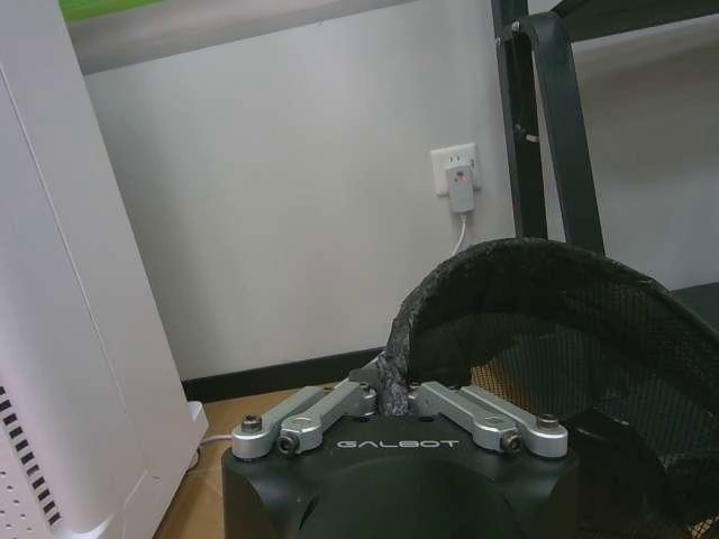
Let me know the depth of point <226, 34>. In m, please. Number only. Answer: 0.771
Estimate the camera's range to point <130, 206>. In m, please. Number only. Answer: 0.853
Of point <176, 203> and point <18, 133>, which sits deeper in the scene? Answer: point <176, 203>
